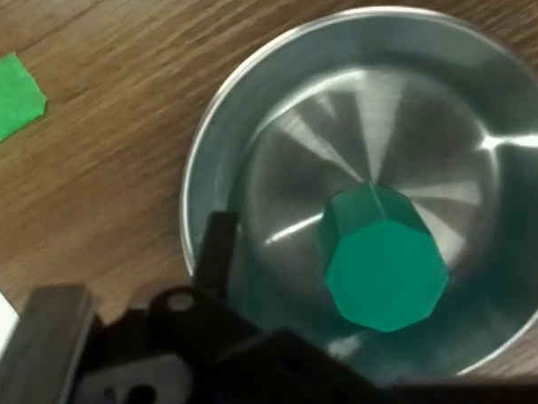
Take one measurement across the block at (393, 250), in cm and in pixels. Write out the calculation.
Physical size ~ 3.4 cm
Opposite edges: (324, 280), (431, 235)
Apparent size = sqrt((431 - 324)**2 + (280 - 235)**2) = 116 px
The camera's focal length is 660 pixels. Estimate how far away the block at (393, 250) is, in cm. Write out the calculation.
Distance = focal length * physical size / apparent size = 660 * 3.4 / 116 = 19.3 cm
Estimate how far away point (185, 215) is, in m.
0.23
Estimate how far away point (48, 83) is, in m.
0.23
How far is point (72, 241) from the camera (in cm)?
24.5
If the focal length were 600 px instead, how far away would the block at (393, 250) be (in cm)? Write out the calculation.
Distance = focal length * physical size / apparent size = 600 * 3.4 / 116 = 17.6 cm
